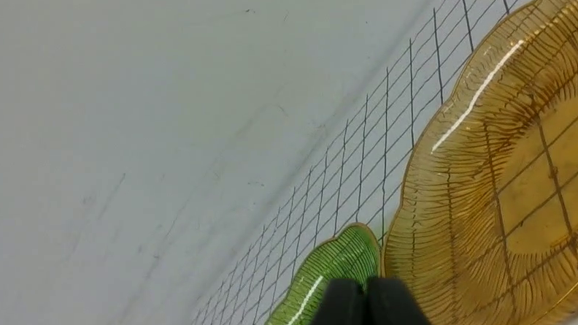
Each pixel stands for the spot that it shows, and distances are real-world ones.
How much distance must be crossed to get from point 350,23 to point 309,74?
92 millimetres

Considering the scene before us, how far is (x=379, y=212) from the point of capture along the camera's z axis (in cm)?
62.2

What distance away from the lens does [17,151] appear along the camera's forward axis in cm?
98.6

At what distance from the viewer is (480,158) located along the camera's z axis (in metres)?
0.474

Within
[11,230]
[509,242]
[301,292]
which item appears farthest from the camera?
[11,230]

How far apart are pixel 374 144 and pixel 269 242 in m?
0.285

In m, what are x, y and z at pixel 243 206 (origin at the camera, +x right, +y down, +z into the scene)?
(-0.070, 0.067, 1.027)

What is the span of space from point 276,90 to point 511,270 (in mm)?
547

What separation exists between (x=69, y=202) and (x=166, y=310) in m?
0.269

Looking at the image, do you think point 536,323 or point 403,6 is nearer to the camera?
point 536,323

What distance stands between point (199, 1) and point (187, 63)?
0.093 m

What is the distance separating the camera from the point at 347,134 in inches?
33.19

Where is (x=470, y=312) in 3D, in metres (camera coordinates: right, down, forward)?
(0.109, 0.090, 0.393)

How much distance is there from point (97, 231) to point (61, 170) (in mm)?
127

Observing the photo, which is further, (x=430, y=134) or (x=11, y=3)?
(x=11, y=3)

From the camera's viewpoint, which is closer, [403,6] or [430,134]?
[430,134]

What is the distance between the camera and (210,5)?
815 millimetres

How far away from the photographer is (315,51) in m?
0.842

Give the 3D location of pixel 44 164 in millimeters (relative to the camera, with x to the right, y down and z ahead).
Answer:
(-355, 3, 1001)

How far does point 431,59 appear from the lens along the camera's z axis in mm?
678

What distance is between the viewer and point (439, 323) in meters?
0.400

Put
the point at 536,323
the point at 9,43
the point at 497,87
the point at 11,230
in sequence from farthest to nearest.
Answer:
the point at 11,230
the point at 9,43
the point at 497,87
the point at 536,323

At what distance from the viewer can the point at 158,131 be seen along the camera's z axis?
94.9 centimetres
